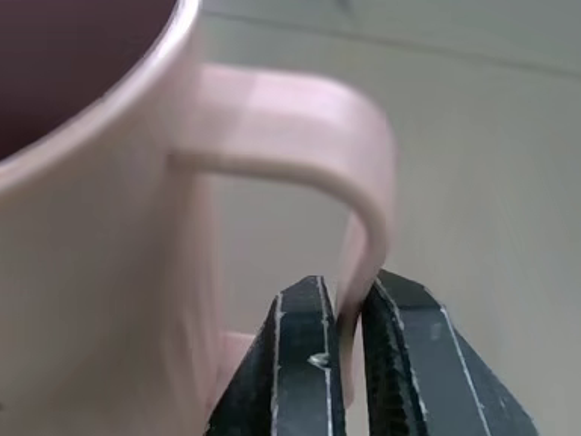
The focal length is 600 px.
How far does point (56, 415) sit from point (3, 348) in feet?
0.064

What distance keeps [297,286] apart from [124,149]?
0.035m

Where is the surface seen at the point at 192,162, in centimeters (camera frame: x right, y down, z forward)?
(-1.2, -0.7, 7.2)

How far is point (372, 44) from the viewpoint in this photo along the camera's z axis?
0.223 metres

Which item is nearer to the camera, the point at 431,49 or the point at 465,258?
the point at 465,258

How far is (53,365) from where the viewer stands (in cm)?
7.5

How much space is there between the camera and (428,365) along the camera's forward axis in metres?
0.067

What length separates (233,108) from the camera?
0.075 metres

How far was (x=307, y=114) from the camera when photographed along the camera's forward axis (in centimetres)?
7.4

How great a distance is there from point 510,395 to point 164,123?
0.049 metres

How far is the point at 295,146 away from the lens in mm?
70

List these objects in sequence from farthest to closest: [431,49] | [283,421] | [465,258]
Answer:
1. [431,49]
2. [465,258]
3. [283,421]

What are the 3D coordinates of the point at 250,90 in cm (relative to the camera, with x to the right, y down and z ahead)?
(-0.5, -1.6, 7.7)

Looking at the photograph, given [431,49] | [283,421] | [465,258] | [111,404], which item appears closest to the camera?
[283,421]

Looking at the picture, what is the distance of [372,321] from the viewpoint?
7.9 cm

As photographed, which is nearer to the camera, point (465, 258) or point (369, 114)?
point (369, 114)

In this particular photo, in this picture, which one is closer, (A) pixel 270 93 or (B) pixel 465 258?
(A) pixel 270 93

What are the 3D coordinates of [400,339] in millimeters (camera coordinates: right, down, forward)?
(13, 14, 71)

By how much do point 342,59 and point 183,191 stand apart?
0.509ft

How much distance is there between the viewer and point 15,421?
7.8 cm

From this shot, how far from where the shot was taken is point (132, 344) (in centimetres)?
8.4
